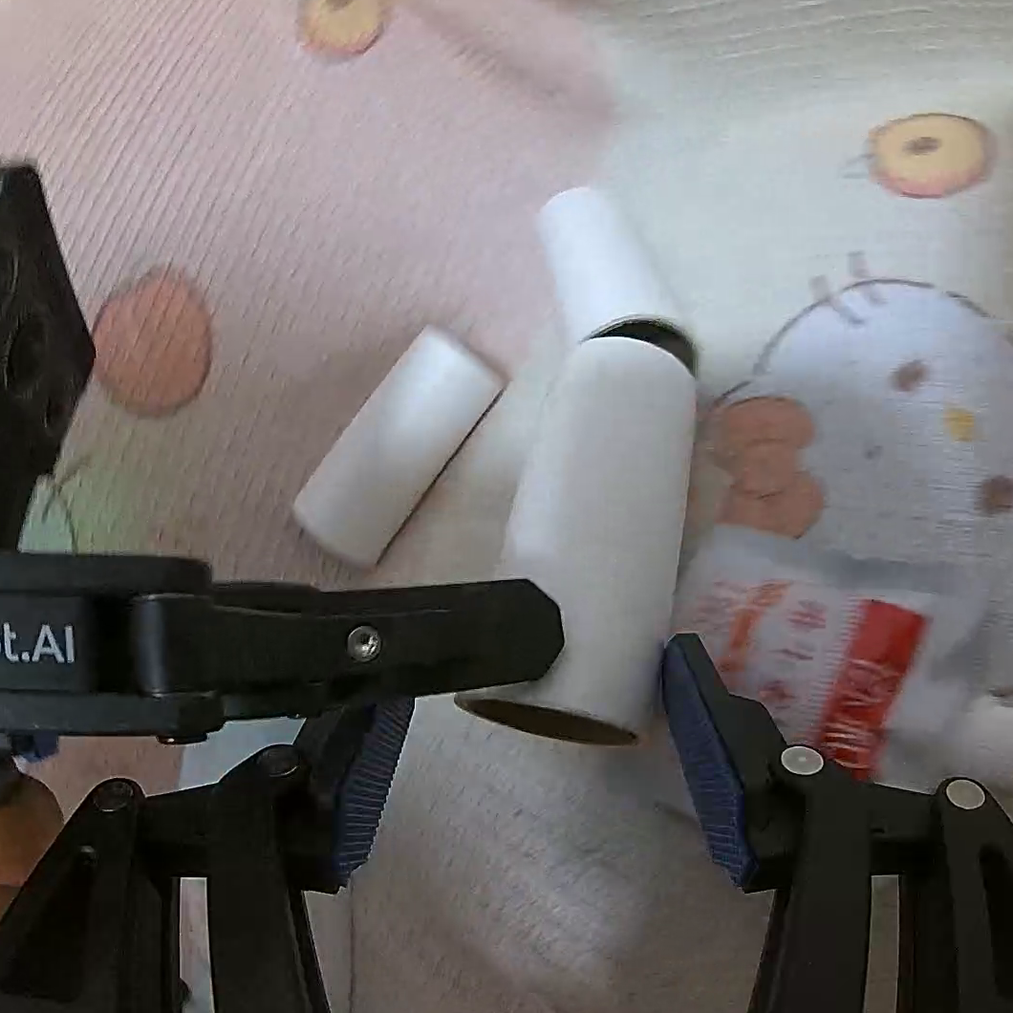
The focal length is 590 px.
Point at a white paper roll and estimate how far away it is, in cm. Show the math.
Position in the image: (389, 478)
Edges: (323, 547), (466, 350)
Span in the image = √((466 - 323)² + (547 - 350)²) = 243 px
Actual span ≈ 9.6 cm
Depth = focal length · actual span / span in the image = 590 · 9.6 / 243 = 23.3 cm
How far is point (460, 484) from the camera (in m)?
0.215
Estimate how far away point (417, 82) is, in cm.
21.8
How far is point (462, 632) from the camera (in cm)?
8.3
